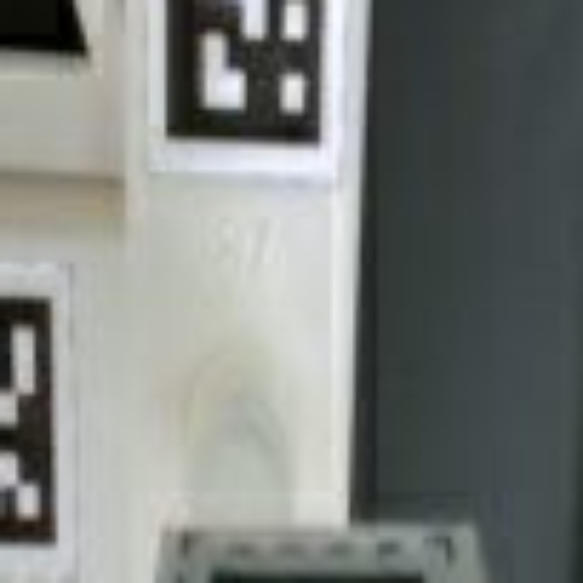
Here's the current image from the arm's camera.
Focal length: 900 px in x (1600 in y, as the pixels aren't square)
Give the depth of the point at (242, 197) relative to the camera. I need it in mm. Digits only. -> 121
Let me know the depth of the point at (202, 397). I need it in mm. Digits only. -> 120
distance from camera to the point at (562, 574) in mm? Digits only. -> 238
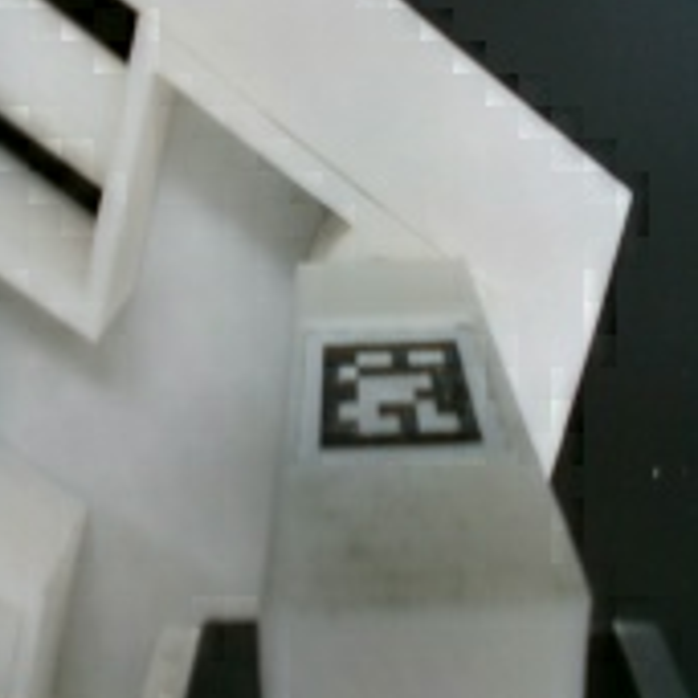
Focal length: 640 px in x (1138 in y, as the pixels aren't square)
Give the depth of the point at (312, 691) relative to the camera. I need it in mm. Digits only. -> 61
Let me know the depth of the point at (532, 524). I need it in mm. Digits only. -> 67
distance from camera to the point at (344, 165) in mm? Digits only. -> 119
